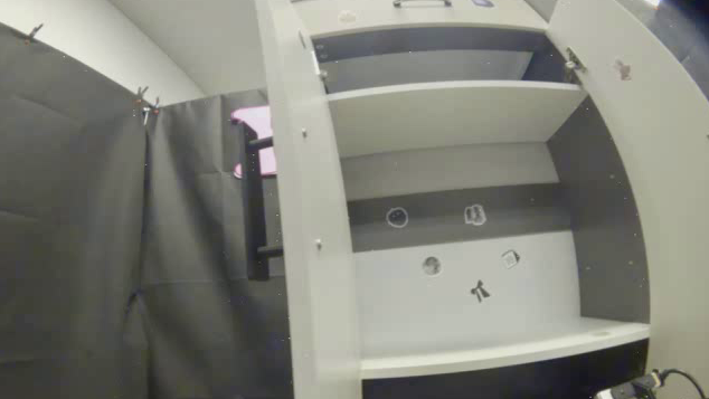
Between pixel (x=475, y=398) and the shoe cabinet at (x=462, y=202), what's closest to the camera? pixel (x=475, y=398)
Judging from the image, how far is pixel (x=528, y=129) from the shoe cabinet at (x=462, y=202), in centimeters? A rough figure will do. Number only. 25
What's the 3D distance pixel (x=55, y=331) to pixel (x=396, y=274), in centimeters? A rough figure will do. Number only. 86
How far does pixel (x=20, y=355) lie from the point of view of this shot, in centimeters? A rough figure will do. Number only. 47
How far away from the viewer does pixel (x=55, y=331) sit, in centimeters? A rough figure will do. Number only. 60
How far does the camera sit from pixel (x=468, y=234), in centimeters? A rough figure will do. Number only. 73
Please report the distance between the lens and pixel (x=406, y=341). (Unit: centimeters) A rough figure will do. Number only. 67
